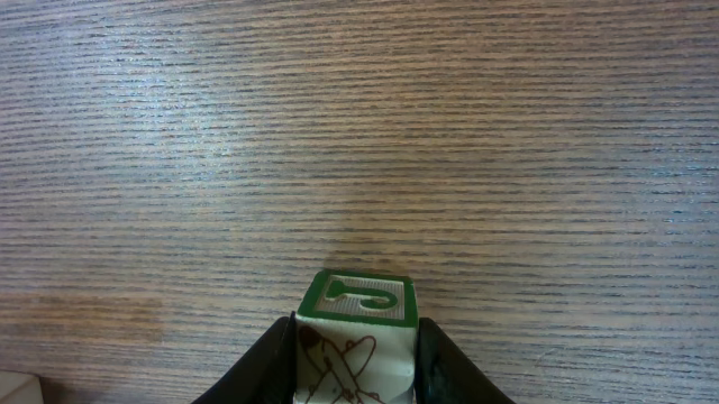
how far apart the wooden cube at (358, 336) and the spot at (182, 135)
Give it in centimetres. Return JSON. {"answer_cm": 8.1}
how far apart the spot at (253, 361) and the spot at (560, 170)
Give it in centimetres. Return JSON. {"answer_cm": 9.3}
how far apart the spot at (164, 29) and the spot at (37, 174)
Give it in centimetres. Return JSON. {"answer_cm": 6.8}
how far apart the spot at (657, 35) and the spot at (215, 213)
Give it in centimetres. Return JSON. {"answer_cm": 13.4}
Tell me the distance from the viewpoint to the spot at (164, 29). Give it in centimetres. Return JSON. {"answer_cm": 10.8}
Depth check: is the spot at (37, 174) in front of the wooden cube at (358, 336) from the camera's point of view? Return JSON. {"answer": false}
